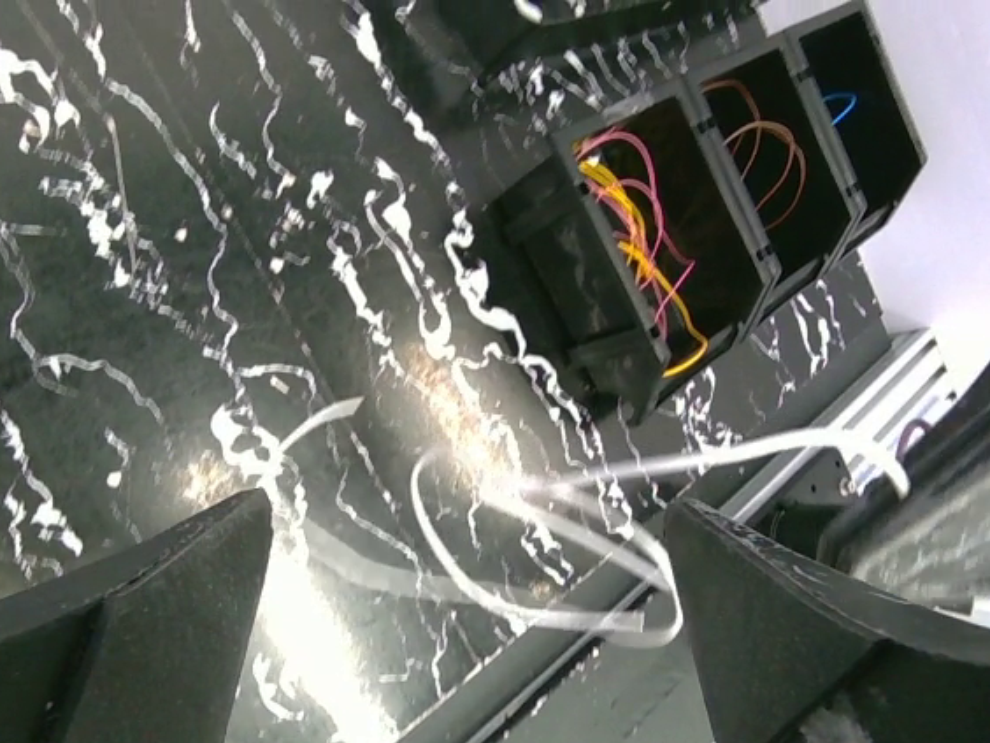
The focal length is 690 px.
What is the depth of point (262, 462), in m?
0.353
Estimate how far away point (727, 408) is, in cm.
52.7
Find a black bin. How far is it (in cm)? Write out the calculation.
Location: (559, 227)
Opposite edges: (539, 308), (746, 197)
Size in the image = √((746 - 539)² + (308 - 197)²) = 235 px
Physical size ≈ 14.9 cm
Distance from the camera = focal length × physical size / size in the image = 690 × 14.9 / 235 = 43.7 cm
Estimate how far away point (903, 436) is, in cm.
63.8
